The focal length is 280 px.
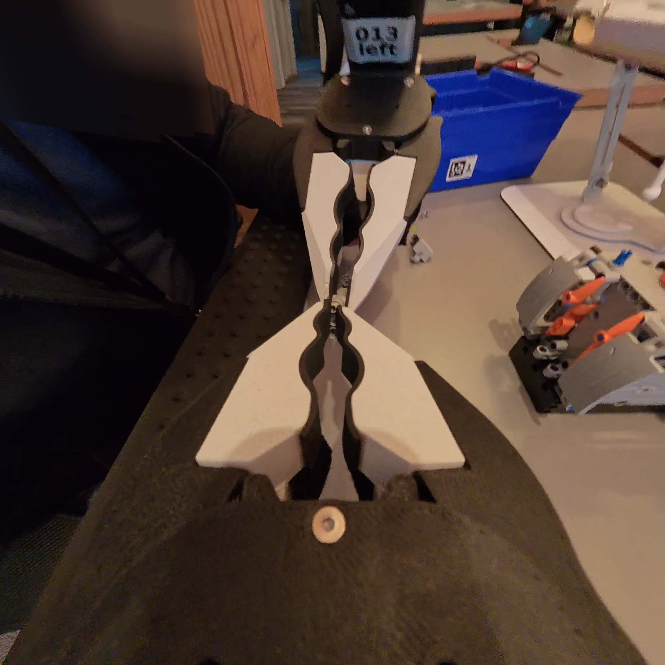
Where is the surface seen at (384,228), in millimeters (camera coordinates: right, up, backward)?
(30, 60, -162)

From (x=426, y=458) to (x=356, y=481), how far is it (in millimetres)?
142

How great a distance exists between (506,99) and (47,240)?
2.130 feet

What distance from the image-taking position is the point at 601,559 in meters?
0.154

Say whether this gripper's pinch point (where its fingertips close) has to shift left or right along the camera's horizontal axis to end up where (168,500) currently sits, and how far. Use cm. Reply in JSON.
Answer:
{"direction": "left", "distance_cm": 3.4}

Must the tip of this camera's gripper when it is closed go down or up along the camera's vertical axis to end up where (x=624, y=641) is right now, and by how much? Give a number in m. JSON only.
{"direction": "down", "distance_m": 0.060}

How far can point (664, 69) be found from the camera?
0.237m

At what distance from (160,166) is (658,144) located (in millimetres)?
777

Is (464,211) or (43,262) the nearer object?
(43,262)

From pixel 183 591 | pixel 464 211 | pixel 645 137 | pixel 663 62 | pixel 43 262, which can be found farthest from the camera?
pixel 645 137

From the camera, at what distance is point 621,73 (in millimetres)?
288

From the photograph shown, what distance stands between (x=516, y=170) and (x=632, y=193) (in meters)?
0.149

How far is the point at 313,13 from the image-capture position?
454.1 centimetres

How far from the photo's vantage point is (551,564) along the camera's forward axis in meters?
0.048

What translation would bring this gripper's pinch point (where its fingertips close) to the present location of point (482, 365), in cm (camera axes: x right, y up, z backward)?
(12.6, -4.3, -8.4)

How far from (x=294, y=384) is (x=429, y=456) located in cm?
4.1

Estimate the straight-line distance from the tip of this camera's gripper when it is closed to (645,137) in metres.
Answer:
0.756

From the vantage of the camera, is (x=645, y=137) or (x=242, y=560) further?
(x=645, y=137)

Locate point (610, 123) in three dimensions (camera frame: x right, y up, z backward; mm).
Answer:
(323, 244, -325)

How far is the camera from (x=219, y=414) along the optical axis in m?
0.075

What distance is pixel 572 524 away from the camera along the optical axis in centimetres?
16.5

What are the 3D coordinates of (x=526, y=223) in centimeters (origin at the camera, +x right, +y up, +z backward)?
(24.9, 14.0, -35.9)

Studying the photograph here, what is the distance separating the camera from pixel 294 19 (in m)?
4.623

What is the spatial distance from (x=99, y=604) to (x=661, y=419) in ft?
1.023

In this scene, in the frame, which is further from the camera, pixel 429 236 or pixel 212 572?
pixel 429 236

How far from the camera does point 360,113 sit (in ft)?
0.575

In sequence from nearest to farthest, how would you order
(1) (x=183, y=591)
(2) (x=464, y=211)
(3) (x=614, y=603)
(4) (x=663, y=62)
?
(1) (x=183, y=591) → (3) (x=614, y=603) → (4) (x=663, y=62) → (2) (x=464, y=211)
